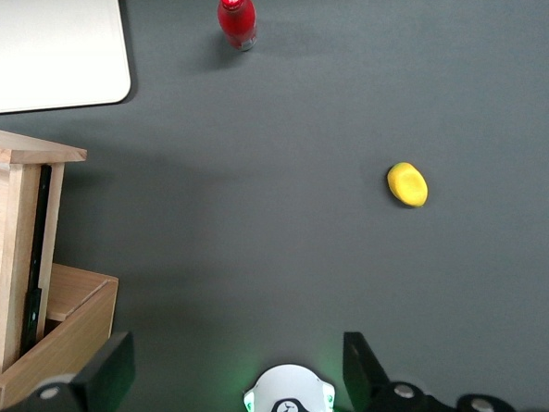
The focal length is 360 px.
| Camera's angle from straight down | 12 degrees |
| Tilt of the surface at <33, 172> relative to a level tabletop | 88 degrees |
